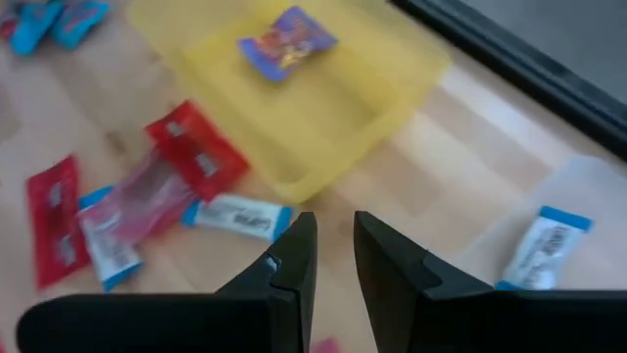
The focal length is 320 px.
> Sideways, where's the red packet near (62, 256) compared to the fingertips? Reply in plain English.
The TCP must translate sideways to align with the red packet near (62, 256), by 22.3 centimeters to the left.
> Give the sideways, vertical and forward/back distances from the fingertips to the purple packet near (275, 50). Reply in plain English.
My fingers reach the purple packet near (275, 50) once I move 5.1 centimeters to the left, 6.1 centimeters up and 26.7 centimeters forward.
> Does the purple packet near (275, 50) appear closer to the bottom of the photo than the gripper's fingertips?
No.
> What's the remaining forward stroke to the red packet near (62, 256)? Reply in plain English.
The forward offset of the red packet near (62, 256) from the gripper's fingertips along the tool axis is 13.1 centimeters.
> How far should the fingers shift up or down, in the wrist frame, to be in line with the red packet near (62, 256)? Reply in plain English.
Relative to where the jaws point in the wrist view, the red packet near (62, 256) is 10.3 centimeters down.
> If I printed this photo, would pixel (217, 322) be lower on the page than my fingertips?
Yes.
